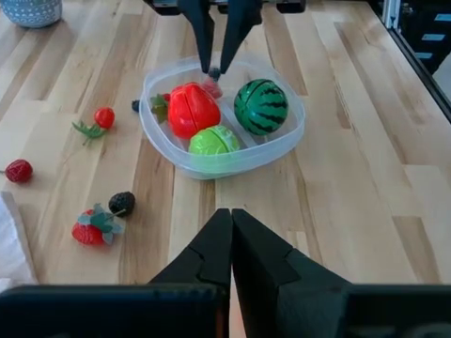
To slide the striped melon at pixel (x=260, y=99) until it touches the blackberry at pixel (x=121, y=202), which way, right or left, must the striped melon be pushed as seen in the image?

Left

If the camera were centred on the striped melon and should pan to centre the blackberry, which pan direction would be an error, left or right?

Right

